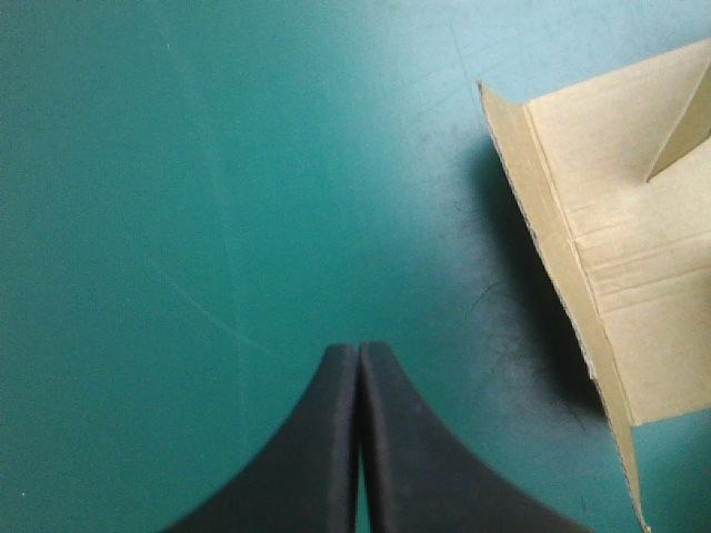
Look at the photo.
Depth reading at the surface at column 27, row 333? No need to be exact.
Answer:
I'd say 33 cm.
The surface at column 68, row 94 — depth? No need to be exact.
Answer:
Maybe 32 cm.
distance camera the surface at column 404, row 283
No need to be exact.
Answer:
Its depth is about 30 cm.
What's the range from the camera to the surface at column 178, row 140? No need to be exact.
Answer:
Maybe 32 cm.
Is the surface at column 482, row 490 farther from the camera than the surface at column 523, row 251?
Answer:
nope
